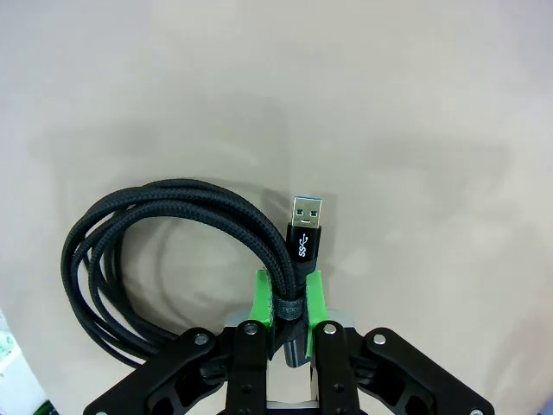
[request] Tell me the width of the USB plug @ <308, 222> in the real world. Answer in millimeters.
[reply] approximately 14 mm
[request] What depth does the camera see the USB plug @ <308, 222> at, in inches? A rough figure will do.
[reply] approximately 5 in
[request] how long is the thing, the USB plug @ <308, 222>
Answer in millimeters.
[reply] approximately 29 mm
